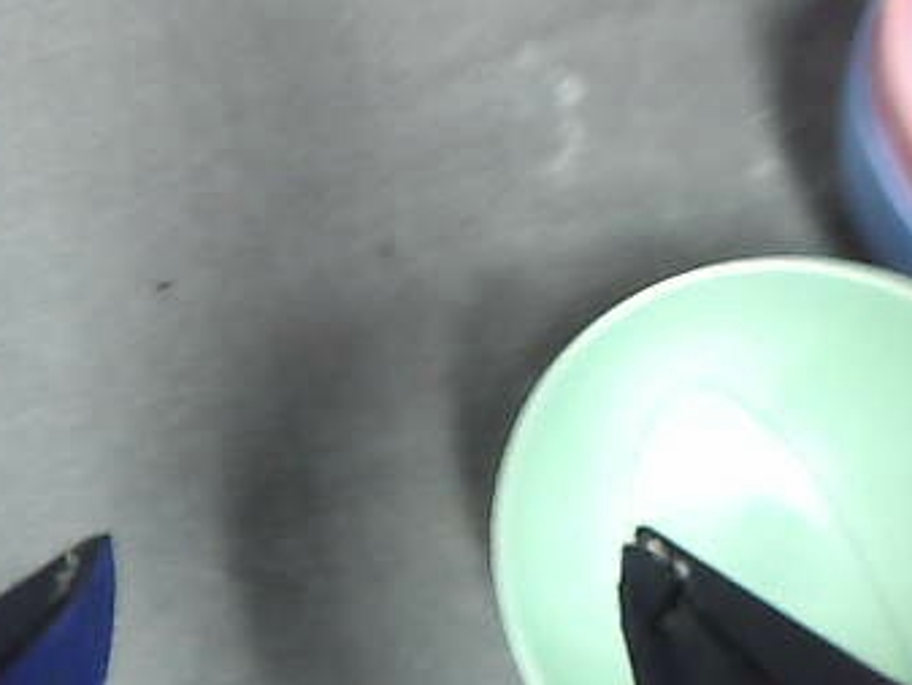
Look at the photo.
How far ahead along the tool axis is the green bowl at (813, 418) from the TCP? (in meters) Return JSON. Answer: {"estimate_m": 0.21}
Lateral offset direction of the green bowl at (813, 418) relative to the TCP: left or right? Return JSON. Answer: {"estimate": "right"}
